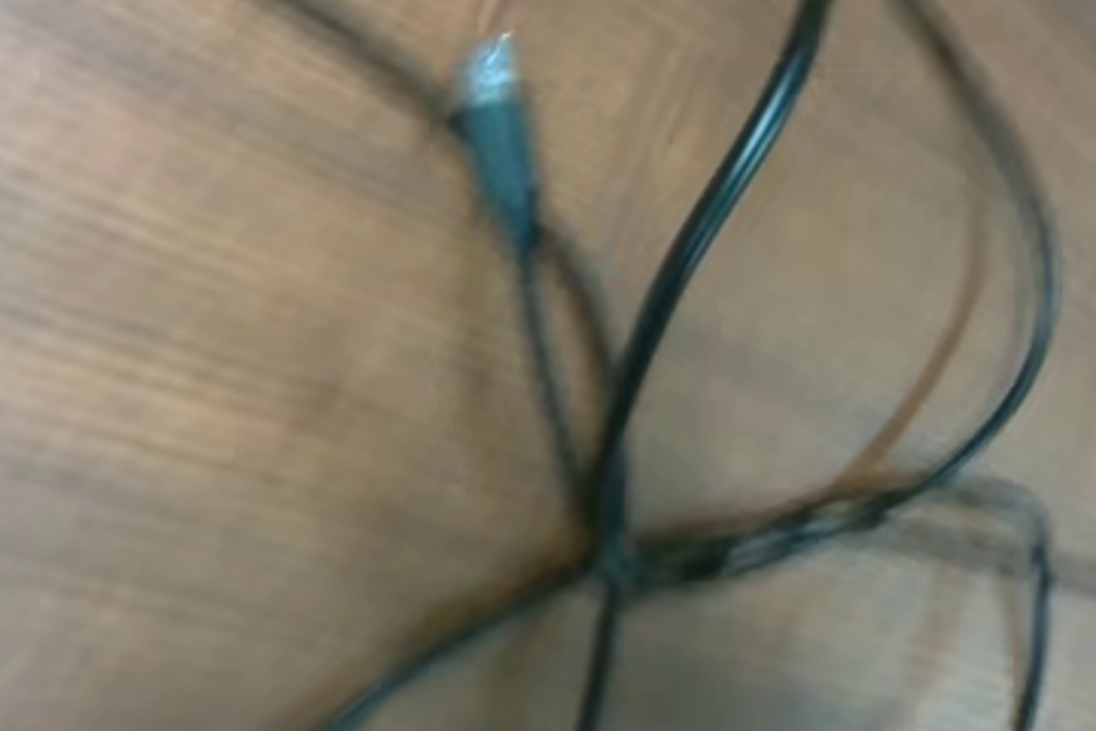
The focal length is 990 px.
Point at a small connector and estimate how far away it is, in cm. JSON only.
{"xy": [491, 114], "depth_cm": 15.7}
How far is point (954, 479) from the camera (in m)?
0.220
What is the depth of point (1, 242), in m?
0.128
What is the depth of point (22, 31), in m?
0.126
